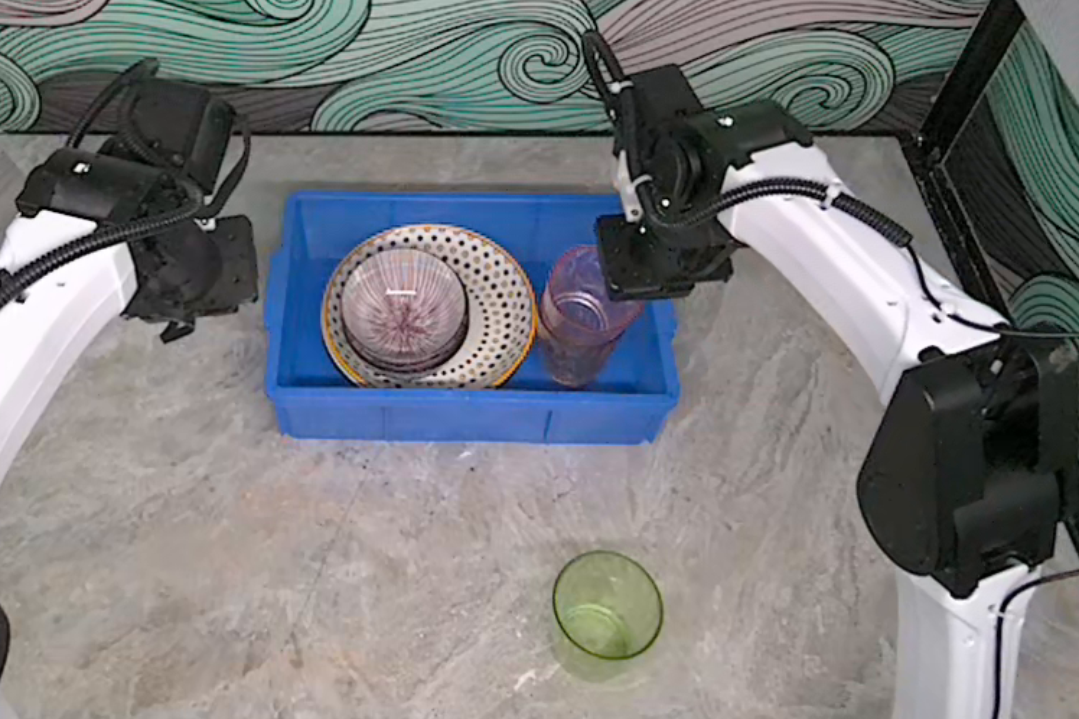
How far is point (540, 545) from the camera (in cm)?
92.1
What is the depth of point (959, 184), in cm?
125.3
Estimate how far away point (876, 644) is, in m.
0.861
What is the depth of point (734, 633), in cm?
87.1
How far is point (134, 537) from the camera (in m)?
0.923
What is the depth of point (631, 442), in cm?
97.9
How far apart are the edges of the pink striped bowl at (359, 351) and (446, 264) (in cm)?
11.3
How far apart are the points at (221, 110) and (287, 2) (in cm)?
48.8
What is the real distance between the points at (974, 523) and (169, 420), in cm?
68.9
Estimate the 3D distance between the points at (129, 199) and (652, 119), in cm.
38.2
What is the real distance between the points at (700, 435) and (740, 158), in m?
0.415
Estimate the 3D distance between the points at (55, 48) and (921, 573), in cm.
98.5
